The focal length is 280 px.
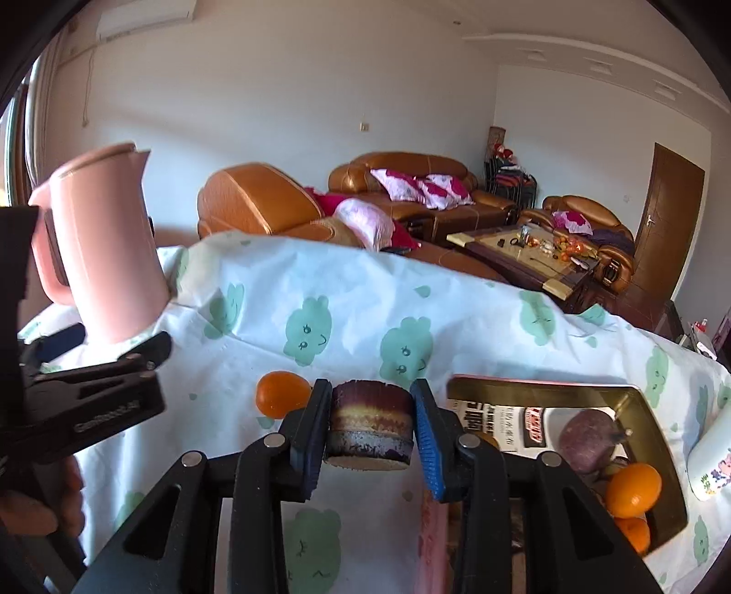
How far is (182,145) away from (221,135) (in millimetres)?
324

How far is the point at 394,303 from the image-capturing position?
243 mm

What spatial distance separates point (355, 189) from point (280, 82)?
47.10 inches

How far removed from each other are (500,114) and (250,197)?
14.391 feet

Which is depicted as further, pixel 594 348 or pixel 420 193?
pixel 420 193

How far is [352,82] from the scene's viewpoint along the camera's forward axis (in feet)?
6.530

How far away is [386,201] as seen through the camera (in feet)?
6.673

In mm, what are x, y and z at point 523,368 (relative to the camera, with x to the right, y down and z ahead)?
(132, 46, 211)

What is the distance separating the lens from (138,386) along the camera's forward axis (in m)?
0.090

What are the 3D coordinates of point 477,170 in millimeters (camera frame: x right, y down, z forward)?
(1653, -2199, 3650)

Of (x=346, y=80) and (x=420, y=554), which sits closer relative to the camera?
(x=420, y=554)

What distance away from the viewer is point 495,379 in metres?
0.174

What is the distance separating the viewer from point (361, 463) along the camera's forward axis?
9.4 centimetres

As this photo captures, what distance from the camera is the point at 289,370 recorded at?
0.230m

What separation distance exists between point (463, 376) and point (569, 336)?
0.124 metres

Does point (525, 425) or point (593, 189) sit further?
point (593, 189)

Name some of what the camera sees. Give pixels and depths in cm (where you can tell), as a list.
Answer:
- purple fruit (590, 439): 13.1 cm
- white bottle (713, 457)
- gold-lined tin box (646, 413)
- loose orange (281, 393): 17.9 cm

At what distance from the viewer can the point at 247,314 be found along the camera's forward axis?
26.3 cm
